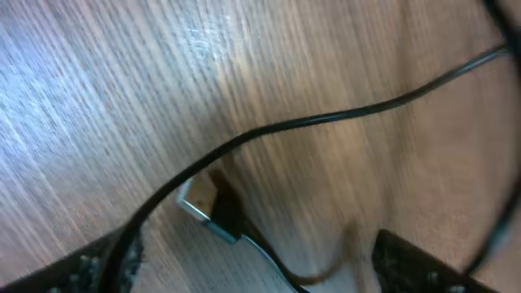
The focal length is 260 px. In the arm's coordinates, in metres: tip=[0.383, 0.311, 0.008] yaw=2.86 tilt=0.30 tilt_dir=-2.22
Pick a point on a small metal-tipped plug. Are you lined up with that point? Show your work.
Small metal-tipped plug: at (202, 207)
Going straight down, the gripper lands at: (254, 218)
Gap right in the picture ≈ -0.020 m
Gap up in the picture ≈ 0.012 m
Picture right, in the arm's axes = (cos(yaw), sin(yaw)) = (cos(2.86), sin(2.86)) = (-0.961, 0.278)
Picture up, in the arm's axes = (-sin(yaw), cos(yaw)) = (-0.278, -0.961)
Move = gap right × picture right + gap up × picture up = -0.020 × (-0.961, 0.278) + 0.012 × (-0.278, -0.961) = (0.016, -0.017) m
New position = tip + move = (0.383, 0.311) + (0.016, -0.017) = (0.399, 0.294) m
Length of the move = √(0.016² + (-0.017)²) = 0.023 m
Lined up (within 0.02 m)? 0.023 ≥ 0.02, so no
